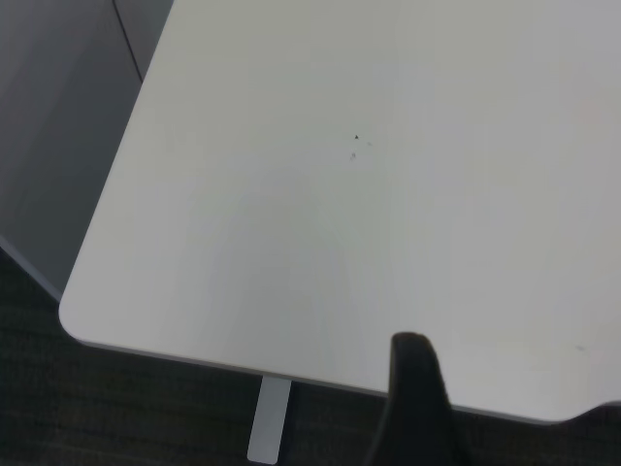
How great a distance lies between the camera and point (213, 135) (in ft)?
1.86

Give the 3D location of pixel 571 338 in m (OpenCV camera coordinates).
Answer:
(0.204, 0.079, 0.482)

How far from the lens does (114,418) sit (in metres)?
1.25

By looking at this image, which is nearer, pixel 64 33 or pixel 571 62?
pixel 571 62

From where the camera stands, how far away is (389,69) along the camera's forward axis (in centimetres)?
60.3

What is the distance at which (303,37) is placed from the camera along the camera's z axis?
0.62 metres

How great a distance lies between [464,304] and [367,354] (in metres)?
0.09

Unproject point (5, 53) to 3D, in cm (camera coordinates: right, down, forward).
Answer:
(-38.9, -23.3, 74.8)

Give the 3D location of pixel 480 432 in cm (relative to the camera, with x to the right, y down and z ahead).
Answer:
(33.8, 39.8, 123.8)

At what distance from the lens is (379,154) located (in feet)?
1.83

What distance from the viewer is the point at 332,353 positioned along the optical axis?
474 millimetres

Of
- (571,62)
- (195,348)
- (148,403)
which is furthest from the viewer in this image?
(148,403)

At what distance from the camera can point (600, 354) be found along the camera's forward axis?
476 millimetres

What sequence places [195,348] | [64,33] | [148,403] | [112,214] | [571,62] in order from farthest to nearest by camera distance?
1. [148,403]
2. [64,33]
3. [571,62]
4. [112,214]
5. [195,348]

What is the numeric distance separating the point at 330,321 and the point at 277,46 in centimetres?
30.1

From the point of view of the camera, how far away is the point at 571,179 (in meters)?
0.55

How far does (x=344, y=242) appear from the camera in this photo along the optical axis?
0.52 m

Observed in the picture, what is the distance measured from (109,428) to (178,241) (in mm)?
879

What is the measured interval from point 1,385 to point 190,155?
0.99 meters

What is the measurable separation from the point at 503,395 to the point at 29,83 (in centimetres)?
71.6

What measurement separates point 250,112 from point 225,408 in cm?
84.3

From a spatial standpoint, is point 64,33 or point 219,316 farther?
point 64,33
